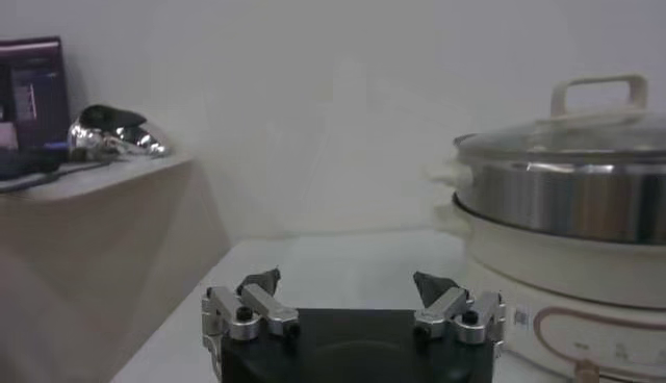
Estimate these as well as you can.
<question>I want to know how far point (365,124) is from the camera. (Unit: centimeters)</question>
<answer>71.1 centimetres</answer>
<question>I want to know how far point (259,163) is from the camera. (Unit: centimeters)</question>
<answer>75.3 centimetres</answer>
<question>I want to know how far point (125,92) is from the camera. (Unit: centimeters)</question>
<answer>74.7 centimetres</answer>
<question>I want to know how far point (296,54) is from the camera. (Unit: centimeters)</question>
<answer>69.1 centimetres</answer>
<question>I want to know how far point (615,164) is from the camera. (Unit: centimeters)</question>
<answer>26.2 centimetres</answer>
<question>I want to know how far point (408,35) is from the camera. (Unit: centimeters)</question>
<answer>66.3 centimetres</answer>
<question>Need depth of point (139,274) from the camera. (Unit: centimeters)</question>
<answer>84.9 centimetres</answer>
